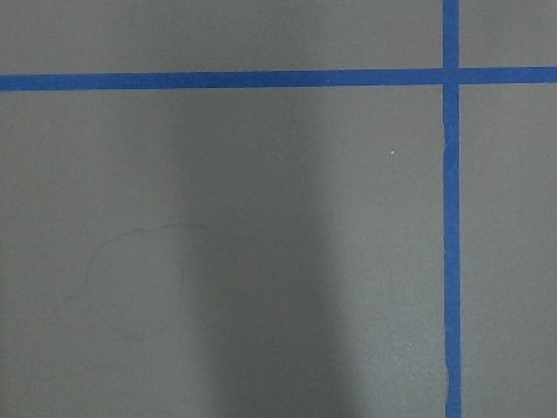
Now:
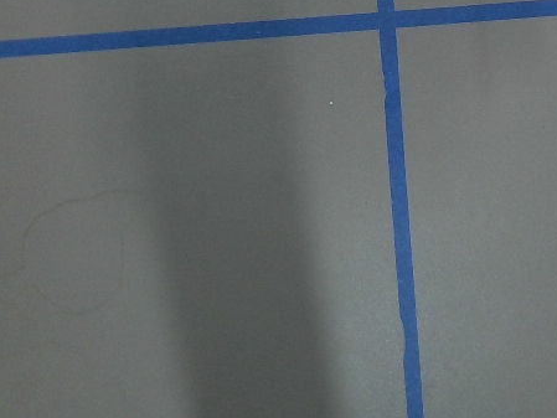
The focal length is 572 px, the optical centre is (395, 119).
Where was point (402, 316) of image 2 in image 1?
[447, 361]
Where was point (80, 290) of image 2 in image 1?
[138, 317]
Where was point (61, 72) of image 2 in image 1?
[135, 108]
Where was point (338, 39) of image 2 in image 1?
[402, 91]
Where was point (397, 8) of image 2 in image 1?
[462, 65]
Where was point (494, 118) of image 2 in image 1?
[548, 175]
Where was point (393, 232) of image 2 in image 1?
[444, 279]
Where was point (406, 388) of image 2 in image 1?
out of view
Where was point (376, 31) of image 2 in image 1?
[440, 86]
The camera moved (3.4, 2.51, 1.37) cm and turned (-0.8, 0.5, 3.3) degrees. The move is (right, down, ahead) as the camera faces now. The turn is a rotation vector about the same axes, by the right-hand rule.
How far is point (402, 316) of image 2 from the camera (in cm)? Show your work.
Match in image 1: (447, 361)
Lens distortion: small
Without the rotation = (447, 361) rotated by (0.8, -0.5, -3.3) degrees = (455, 348)
Disparity in x = 455 - 402 = 53 px
Pixels from centre = 455 - 395 = 60 px
Depth = (focal length * move right - pixels from centre * move ahead) / disparity = (572 * 3.4 - 60 * 1.37) / 53 = (1944.8 - 82.2) / 53 = 1862.6 / 53 = 35.1 cm
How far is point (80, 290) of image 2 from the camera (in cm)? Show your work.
Match in image 1: (138, 317)
Lens distortion: small
Without the rotation = (138, 317) rotated by (0.8, -0.5, -3.3) degrees = (145, 323)
Disparity in x = 145 - 80 = 65 px
Pixels from centre = 145 - 395 = -250 px
Depth = (focal length * move right - pixels from centre * move ahead) / disparity = (572 * 3.4 - (-250) * 1.37) / 65 = (1944.8 - (-342.5)) / 65 = 2287.3 / 65 = 35.2 cm
